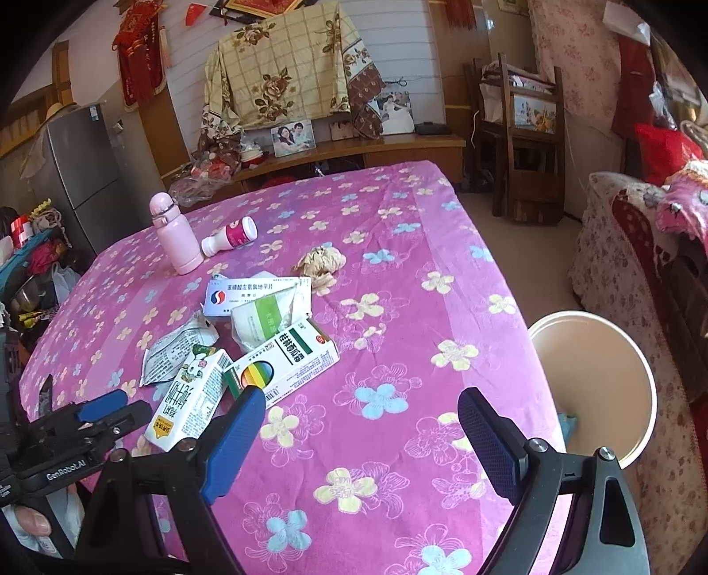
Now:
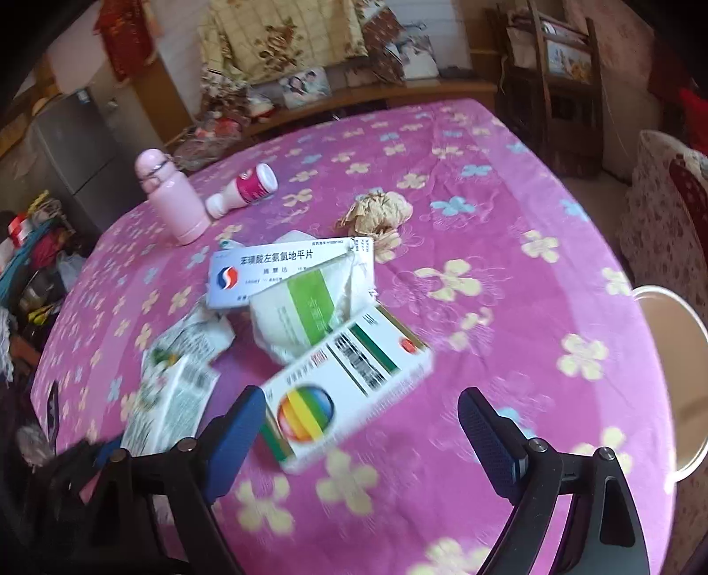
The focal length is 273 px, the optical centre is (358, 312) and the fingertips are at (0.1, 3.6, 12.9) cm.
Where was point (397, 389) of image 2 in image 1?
[312, 365]
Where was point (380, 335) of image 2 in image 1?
[306, 335]
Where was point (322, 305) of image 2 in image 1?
[274, 317]
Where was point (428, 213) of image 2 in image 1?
[359, 262]
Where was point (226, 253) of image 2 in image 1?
[218, 282]
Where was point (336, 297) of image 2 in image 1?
[283, 312]
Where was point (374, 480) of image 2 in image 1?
[296, 425]
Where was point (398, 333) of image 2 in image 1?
[316, 333]
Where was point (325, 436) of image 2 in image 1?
[266, 388]
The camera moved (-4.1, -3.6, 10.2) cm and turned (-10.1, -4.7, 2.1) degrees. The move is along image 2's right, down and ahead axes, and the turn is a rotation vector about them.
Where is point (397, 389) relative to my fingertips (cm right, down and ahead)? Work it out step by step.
Match in image 1: (312, 365)
Lens distortion: small
Corrected for the turn = (312, 365) rotated by (10.1, 4.7, -2.1) degrees = (336, 317)
Parallax in y = 317 - 389 = -72 px
Pixels from centre = 317 - 312 = 5 px
Depth = (focal length * move down - pixels from centre * move ahead) / parallax = (273 * (-3.6) - 5 * 10.2) / (-72) = (-982.8 - 51) / (-72) = -1033.8 / (-72) = 14.4 cm
Right of the camera: about 2.1 cm
Down from the camera: about 4.2 cm
From the fingertips = (right, down, depth) - fingertips = (2.1, 4.2, 14.4) - (0.1, 3.6, 12.9) = (2.0, 0.6, 1.5) cm
If I closed now, would that point be between the fingertips? maybe
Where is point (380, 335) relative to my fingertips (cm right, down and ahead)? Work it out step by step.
Match in image 1: (306, 335)
Lens distortion: small
Corrected for the turn = (306, 335) rotated by (10.1, 4.7, -2.1) degrees = (329, 288)
Parallax in x = 329 - 380 = -51 px
Pixels from centre = 329 - 358 = -29 px
Depth = (focal length * move right - pixels from centre * move ahead) / parallax = (273 * (-4.1) - (-29) * 10.2) / (-51) = (-1119.3 - (-295.8)) / (-51) = -823.5 / (-51) = 16.1 cm
Right of the camera = (x - centre x) * depth / focal length = (380 - 358) * 16.1 / 273 = 1.3 cm
Down from the camera = (y - centre y) * depth / focal length = (335 - 312) * 16.1 / 273 = 1.4 cm
From the fingertips = (right, down, depth) - fingertips = (1.3, 1.4, 16.1) - (0.1, 3.6, 12.9) = (1.2, -2.2, 3.2) cm
If I closed now, would that point be between the fingertips? no
